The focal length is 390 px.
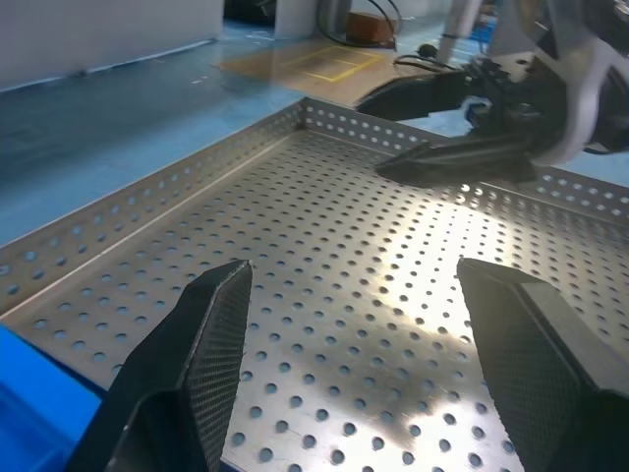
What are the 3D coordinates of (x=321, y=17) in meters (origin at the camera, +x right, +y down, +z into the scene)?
(0.021, -0.585, 1.003)

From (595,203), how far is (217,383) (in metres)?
0.440

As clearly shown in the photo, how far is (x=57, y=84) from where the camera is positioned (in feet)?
1.732

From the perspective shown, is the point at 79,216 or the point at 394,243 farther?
the point at 394,243

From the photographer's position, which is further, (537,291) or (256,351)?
(256,351)

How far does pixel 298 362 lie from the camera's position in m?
0.216

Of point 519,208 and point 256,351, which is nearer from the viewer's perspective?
point 256,351

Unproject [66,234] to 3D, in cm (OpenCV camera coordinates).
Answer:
(-15.7, -0.3, 24.3)

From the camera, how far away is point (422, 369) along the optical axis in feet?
0.716

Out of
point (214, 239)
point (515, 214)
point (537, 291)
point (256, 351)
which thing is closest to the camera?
point (537, 291)

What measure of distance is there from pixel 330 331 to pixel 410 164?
0.109 metres

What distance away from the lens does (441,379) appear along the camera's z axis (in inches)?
8.43

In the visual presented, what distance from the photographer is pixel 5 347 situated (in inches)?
5.70

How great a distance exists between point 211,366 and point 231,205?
0.282 metres

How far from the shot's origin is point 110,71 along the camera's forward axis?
1.967 ft

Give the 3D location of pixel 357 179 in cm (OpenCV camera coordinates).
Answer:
(4.5, -6.3, 40.4)

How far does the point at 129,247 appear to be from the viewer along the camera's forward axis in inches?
11.06

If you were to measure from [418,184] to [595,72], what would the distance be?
0.095m

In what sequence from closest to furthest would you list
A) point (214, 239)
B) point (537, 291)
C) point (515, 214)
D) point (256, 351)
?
point (537, 291), point (256, 351), point (214, 239), point (515, 214)

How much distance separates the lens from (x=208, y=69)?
666 millimetres

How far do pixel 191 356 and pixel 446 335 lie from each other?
0.682ft

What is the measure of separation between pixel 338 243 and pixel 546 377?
0.813ft

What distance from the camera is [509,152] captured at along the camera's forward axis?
20.4cm
